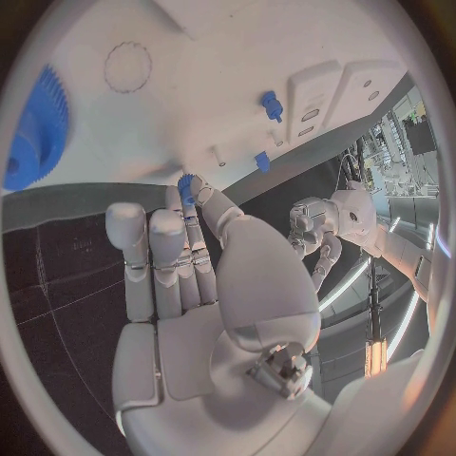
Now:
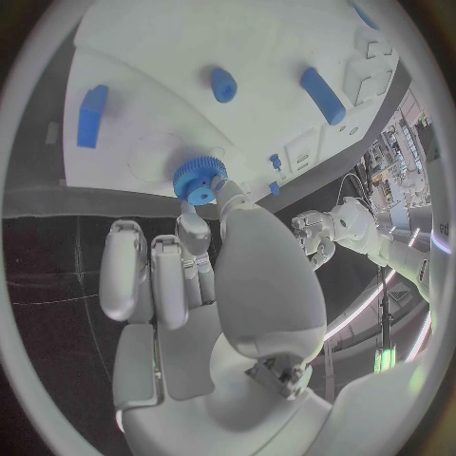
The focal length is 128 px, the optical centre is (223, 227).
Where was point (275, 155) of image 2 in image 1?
[272, 93]
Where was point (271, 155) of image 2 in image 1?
[265, 91]
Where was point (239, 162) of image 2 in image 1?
[199, 99]
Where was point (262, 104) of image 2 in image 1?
out of view
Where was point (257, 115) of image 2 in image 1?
out of view
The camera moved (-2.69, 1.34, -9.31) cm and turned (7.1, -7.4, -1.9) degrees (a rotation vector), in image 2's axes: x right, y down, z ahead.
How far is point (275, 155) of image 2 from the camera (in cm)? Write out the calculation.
In image 1: (272, 93)
Lens distortion: too large to triangulate
Depth ≈ 17.6 cm
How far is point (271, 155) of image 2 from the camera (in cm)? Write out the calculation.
In image 1: (265, 91)
Lens distortion: too large to triangulate
Depth ≈ 17.7 cm
